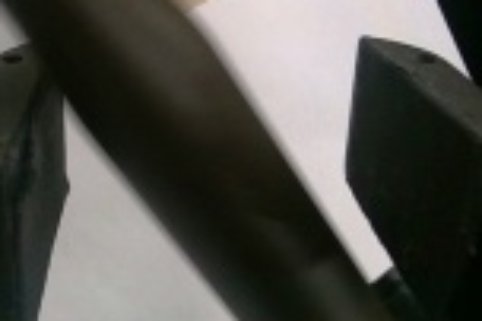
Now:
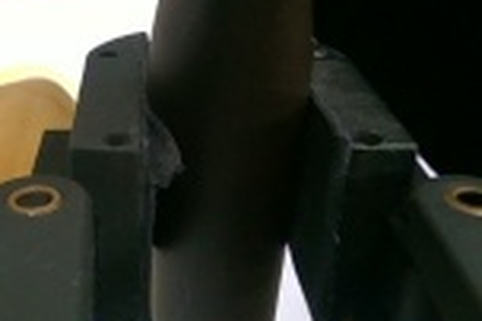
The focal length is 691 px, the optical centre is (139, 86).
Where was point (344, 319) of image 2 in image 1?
on the gripper
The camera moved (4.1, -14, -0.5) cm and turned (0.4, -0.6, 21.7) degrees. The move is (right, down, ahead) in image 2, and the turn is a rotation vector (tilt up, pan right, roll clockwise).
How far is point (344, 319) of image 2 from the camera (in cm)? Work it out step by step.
Same point in image 1: it moves with the camera, so can't triangulate
Depth by eye ≈ 8.6 cm
